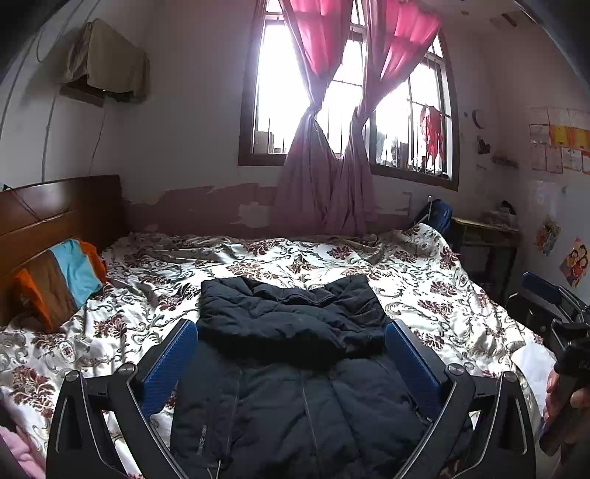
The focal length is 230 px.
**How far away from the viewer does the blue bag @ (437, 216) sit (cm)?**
134.8 cm

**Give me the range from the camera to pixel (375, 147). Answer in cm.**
139.4 cm

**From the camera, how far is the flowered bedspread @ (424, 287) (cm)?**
91.7 cm

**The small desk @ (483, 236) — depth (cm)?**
131.7 cm

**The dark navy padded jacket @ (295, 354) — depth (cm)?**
43.0 cm

